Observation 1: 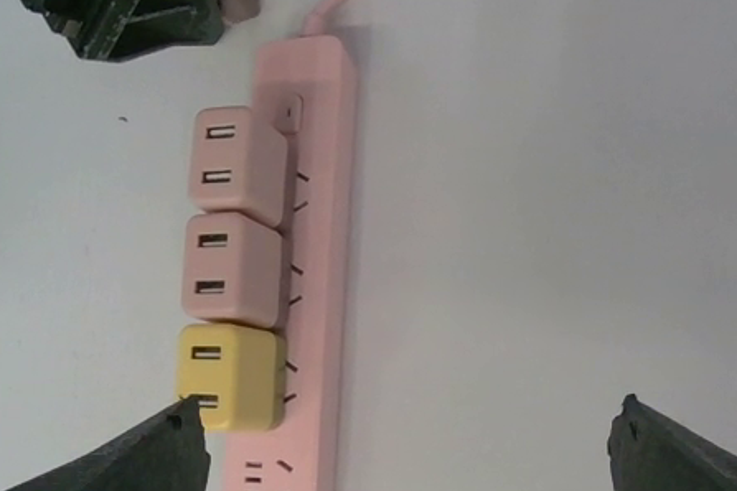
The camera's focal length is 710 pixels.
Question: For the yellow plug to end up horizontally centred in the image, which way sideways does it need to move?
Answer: right

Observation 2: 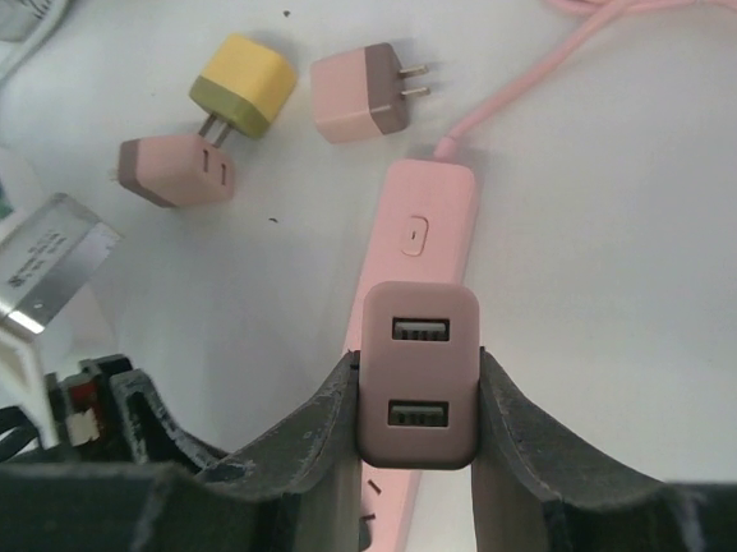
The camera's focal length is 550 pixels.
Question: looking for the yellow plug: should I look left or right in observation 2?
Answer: left

